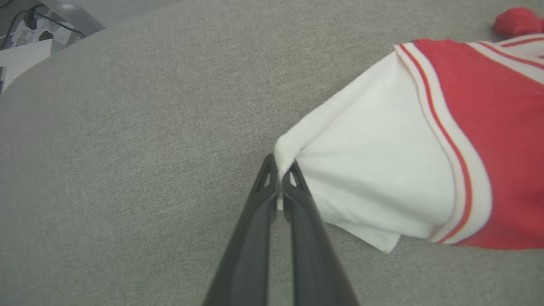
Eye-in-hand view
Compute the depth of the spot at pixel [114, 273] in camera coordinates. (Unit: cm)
about 15.6 centimetres
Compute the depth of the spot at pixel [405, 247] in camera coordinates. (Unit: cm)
about 14.6 centimetres
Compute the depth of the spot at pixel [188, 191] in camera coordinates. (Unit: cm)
about 16.2 centimetres
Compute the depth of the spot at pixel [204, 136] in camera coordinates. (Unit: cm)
about 16.9 centimetres
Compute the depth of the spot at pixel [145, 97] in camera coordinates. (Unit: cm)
about 18.2 centimetres
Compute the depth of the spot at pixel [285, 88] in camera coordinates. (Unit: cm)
about 17.3 centimetres
